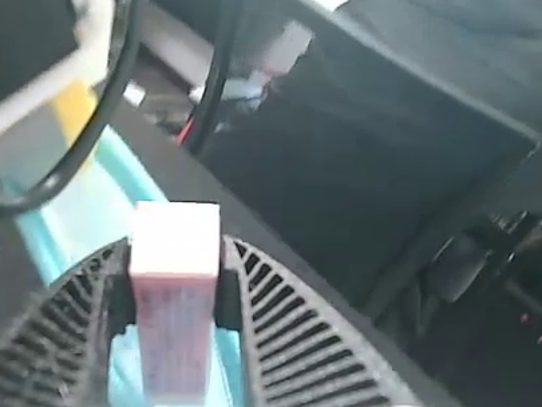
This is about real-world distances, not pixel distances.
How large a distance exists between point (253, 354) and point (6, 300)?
28.2 cm

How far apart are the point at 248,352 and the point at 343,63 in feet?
1.954

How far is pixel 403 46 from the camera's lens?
2.368 feet

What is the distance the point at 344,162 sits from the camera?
2.301 ft

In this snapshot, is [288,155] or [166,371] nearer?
[166,371]

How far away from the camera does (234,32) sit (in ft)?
2.472

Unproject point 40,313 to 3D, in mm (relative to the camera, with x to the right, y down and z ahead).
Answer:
(-38, 18, 99)

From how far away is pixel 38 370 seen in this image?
0.088 metres

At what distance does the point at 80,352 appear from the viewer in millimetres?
93

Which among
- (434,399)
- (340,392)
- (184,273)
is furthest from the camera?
(434,399)

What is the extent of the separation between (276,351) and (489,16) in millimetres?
683

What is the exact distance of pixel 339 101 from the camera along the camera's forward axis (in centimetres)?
68.4

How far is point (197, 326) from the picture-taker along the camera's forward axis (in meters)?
0.131

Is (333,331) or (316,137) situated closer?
(333,331)

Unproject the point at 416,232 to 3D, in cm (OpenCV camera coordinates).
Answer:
(16.5, 3.2, 71.9)

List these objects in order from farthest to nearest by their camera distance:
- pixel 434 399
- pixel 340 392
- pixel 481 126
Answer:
1. pixel 481 126
2. pixel 434 399
3. pixel 340 392

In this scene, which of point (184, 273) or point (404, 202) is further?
point (404, 202)

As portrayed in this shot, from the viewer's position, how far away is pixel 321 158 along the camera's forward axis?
0.713 meters

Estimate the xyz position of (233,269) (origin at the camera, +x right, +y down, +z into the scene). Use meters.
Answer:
(-0.007, 0.013, 0.120)

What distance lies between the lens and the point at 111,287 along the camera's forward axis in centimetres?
10.9

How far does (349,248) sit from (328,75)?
8.33 inches

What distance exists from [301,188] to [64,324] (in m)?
0.652

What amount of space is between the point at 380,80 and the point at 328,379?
0.584 metres
